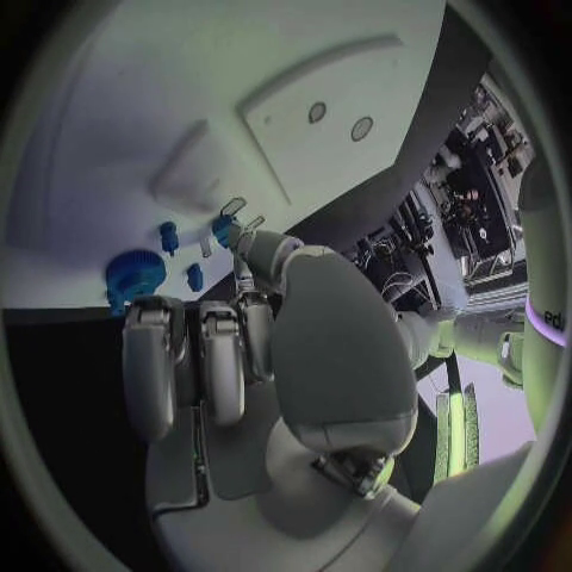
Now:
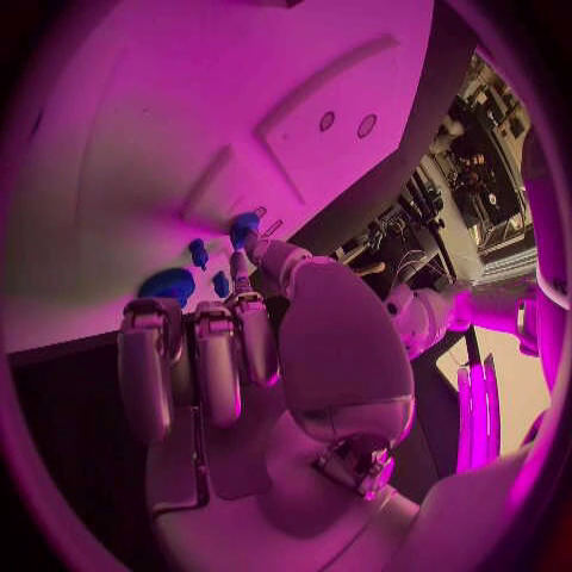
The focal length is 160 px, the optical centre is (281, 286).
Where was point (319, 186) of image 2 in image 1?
[307, 187]
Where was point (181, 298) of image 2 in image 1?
[150, 285]
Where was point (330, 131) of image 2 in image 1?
[321, 125]
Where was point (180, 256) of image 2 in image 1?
[150, 239]
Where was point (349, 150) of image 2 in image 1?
[342, 152]
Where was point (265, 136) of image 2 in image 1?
[246, 116]
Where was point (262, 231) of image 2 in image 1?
[244, 225]
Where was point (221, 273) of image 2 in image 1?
[195, 264]
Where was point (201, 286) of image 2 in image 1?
[174, 275]
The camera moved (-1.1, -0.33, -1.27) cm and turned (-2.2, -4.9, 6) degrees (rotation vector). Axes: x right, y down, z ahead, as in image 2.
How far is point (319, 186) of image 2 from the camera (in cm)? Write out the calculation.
Same point in image 1: (307, 187)
Lens distortion: too large to triangulate
Depth: about 15.7 cm
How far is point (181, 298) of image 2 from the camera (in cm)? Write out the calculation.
Same point in image 1: (150, 285)
Lens distortion: too large to triangulate
Depth: about 14.9 cm
